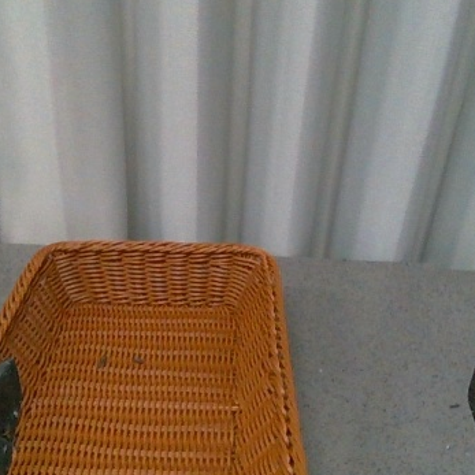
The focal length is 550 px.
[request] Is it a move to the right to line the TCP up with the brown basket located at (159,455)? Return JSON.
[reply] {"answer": false}
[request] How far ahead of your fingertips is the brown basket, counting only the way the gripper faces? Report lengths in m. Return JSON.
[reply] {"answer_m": 0.199}
